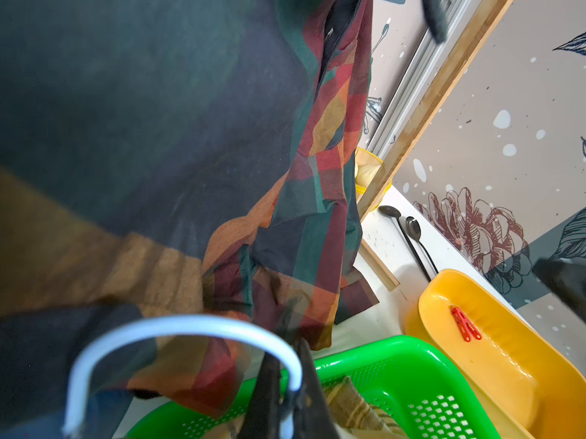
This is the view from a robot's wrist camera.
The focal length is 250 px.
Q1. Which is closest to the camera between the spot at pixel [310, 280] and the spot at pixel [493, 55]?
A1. spot at pixel [310, 280]

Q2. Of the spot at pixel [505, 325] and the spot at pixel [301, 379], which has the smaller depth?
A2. spot at pixel [301, 379]

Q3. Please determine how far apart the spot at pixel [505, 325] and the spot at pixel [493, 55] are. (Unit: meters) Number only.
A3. 0.494

